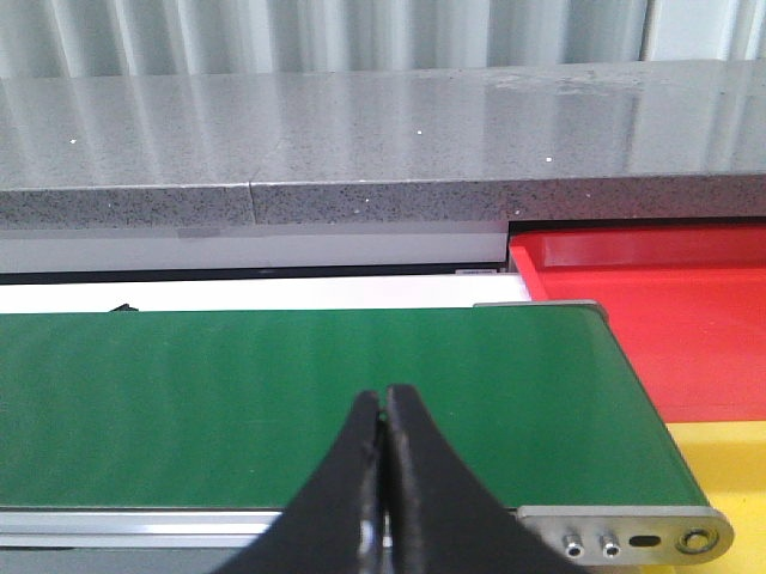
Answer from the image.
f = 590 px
I need to point straight at the yellow tray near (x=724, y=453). How much left/right, how much up/down?
(A) right by 176 mm and up by 127 mm (B) left by 176 mm and up by 127 mm (C) right by 176 mm and down by 127 mm (D) left by 176 mm and down by 127 mm
=> C
Ignoring left-right and up-down, how far ahead of the fingers along the gripper's axis is the yellow tray?
(A) 264 mm (B) 161 mm
=> B
